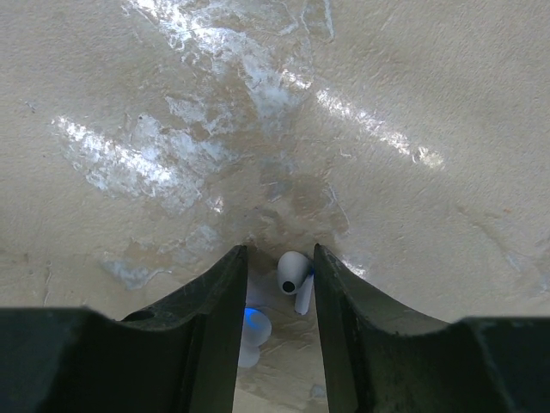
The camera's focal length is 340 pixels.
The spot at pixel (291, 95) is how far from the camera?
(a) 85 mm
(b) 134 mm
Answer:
b
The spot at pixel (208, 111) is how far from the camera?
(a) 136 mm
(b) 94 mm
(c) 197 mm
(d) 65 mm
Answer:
a
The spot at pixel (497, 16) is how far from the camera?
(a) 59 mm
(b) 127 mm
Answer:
b
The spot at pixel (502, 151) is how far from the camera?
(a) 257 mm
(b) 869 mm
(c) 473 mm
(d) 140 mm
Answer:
d
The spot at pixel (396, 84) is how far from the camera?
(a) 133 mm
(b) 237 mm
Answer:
a
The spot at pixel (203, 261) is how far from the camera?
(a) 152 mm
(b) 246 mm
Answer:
a
